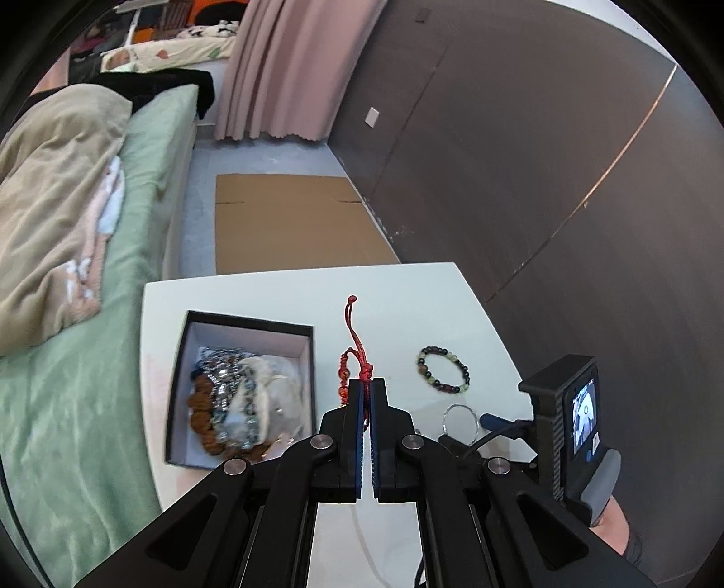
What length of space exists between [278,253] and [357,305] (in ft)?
2.268

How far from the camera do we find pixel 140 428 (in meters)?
0.174

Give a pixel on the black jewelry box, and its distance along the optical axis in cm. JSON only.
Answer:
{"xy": [245, 324], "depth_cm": 20.6}

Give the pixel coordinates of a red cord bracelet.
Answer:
(358,352)

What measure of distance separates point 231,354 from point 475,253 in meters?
0.762

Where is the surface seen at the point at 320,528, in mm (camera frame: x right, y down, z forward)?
(-36, 177, 178)

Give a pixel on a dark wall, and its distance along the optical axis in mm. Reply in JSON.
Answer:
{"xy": [543, 181], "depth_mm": 543}

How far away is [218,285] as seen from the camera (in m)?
0.270

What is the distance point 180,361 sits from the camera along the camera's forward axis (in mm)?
170

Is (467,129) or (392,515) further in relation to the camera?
(467,129)

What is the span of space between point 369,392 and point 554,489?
160 millimetres

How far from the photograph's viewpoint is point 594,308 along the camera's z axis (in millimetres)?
486

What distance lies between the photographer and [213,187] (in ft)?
3.268

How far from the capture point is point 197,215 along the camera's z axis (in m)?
0.886

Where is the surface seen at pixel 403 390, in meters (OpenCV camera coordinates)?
(0.041, 0.080, 0.284)

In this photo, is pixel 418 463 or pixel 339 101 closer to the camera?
pixel 418 463

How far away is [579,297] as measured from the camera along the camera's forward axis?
51.9cm

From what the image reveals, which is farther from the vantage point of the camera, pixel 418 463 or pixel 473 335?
pixel 473 335

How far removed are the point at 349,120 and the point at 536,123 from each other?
3.651ft

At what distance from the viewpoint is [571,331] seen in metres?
0.546
